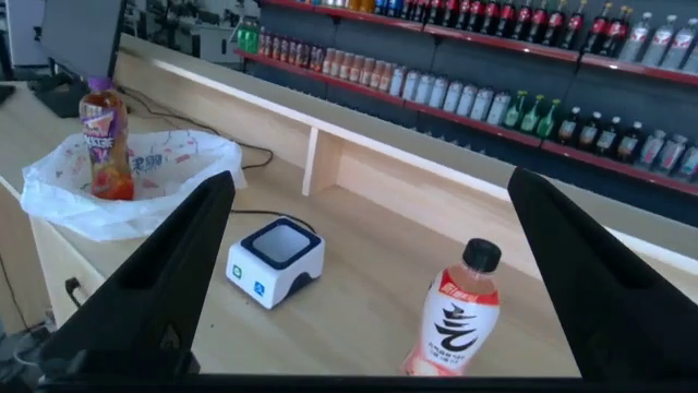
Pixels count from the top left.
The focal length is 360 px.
What's the distance from my viewpoint to the white shopping bag near <164, 187>?
Answer:
About 59.2 centimeters
The white barcode scanner near <276, 260> closer than 60 centimeters to the lens? (Y/N)
Answer:
Y
Looking at this photo, is the surface at <459, 71> farther from the camera than the surface at <378, 222>? (Y/N)
Answer:
Y
Checking: how far is the white barcode scanner near <276, 260> from the white shopping bag near <164, 187>?
Answer:
About 30.5 centimeters
The surface at <172, 187> vs the surface at <554, 231>, which is nearer the lens?
Answer:
The surface at <554, 231>
depth of the surface at <254, 130>
Answer:
About 81.3 centimeters
What's the range from the camera to the surface at <305, 194>?
Answer:
About 67.0 centimeters
